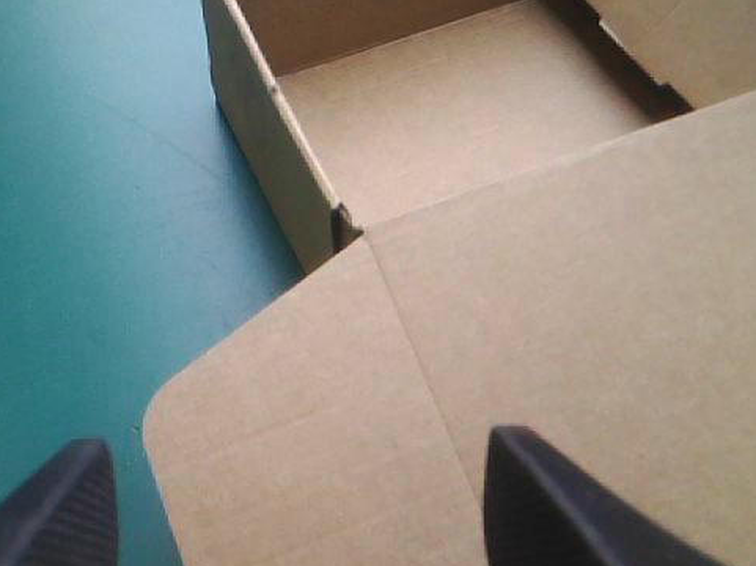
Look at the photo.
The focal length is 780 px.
need to line up on the box at (393, 79), how much each way
Tell me briefly.

Just 5.9 cm right and 2.4 cm up.

Would a 20 cm advance of the TCP along its approach vector fall short of the box at (393, 79)?

yes

